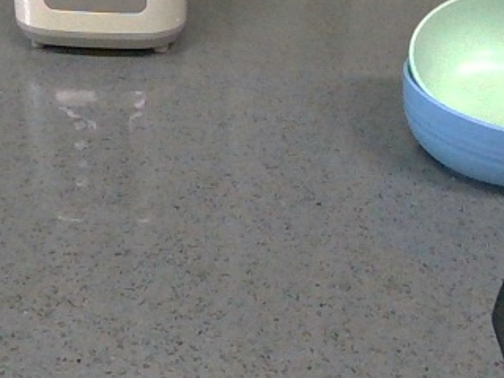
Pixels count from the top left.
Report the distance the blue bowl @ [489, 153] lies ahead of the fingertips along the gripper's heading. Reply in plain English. The fingertips would come level with the blue bowl @ [489, 153] after a forward move of 9.3 in.
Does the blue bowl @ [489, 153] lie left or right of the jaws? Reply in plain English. From the hand's current position, the blue bowl @ [489, 153] is to the right.
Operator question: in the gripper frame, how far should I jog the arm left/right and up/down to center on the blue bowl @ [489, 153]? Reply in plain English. The alignment correction needed for the blue bowl @ [489, 153] in the gripper frame is 6.9 in to the right and 4.1 in down.
